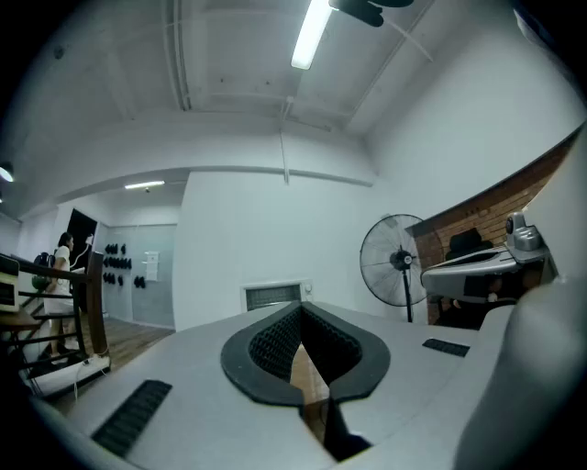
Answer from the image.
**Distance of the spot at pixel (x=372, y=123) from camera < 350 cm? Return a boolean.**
true

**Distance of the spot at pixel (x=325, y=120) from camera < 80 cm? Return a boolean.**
false

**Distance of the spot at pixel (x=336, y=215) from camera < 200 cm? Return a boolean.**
true

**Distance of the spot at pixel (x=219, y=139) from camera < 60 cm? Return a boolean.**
false

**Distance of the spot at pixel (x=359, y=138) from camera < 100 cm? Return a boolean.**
false

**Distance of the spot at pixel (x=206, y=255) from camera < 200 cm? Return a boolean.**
true

